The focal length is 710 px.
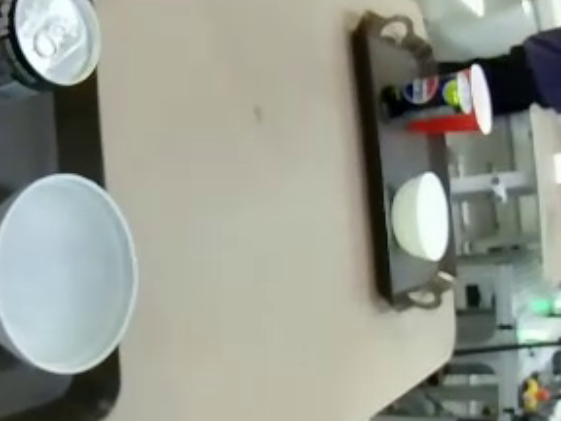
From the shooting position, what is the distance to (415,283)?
1.013 metres

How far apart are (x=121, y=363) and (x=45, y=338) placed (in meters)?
0.102

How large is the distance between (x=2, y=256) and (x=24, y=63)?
0.488ft

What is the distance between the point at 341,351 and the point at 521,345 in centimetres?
182.8

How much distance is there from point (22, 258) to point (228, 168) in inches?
10.21

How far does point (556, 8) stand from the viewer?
3.646 metres

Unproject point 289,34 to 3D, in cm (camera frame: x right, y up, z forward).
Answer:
(1.3, 18.9, 74.8)

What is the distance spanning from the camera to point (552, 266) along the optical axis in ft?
7.473

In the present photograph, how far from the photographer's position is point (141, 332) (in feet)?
1.675

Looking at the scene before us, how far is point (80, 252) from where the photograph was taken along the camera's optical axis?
16.64 inches

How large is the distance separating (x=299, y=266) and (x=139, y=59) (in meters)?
0.290

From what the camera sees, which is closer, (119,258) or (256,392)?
(119,258)

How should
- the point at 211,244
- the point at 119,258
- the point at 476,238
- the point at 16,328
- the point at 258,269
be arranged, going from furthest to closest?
the point at 476,238, the point at 258,269, the point at 211,244, the point at 119,258, the point at 16,328

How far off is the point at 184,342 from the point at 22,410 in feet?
0.563

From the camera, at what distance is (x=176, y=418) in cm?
53.9

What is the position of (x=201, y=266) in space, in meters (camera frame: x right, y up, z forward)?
(-0.065, -0.046, 0.583)

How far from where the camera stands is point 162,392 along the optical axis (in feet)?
1.735

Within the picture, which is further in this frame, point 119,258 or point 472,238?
point 472,238

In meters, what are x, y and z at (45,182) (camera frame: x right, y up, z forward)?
(-0.131, 0.016, 0.381)

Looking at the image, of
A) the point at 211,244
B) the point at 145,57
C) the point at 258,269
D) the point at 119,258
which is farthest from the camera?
the point at 258,269

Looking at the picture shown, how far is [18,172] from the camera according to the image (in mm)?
416

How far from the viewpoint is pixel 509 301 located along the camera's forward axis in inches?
102.25

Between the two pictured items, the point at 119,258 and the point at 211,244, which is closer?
the point at 119,258
